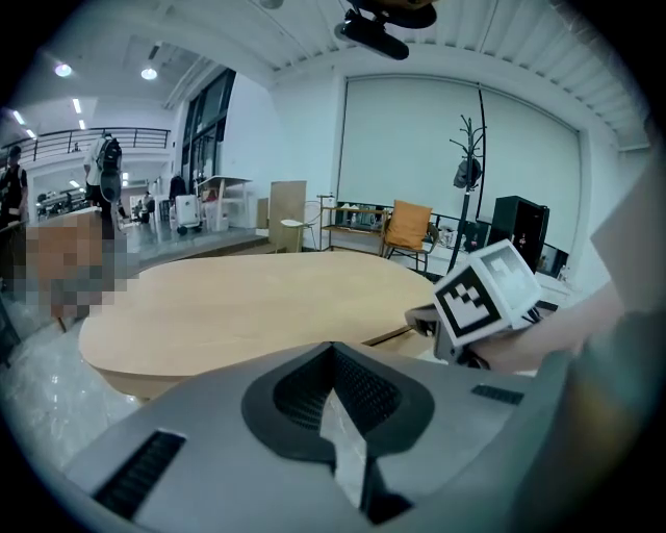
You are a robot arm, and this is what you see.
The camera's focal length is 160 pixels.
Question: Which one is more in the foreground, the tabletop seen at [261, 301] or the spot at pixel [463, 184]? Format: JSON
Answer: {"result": "tabletop seen at [261, 301]"}

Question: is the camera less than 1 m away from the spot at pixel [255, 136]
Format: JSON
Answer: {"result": false}

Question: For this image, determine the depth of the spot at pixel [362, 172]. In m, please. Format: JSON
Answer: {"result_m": 1.79}

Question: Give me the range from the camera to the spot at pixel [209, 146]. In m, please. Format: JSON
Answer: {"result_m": 2.82}

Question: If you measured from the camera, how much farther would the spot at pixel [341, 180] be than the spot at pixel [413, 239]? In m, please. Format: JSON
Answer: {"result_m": 0.51}

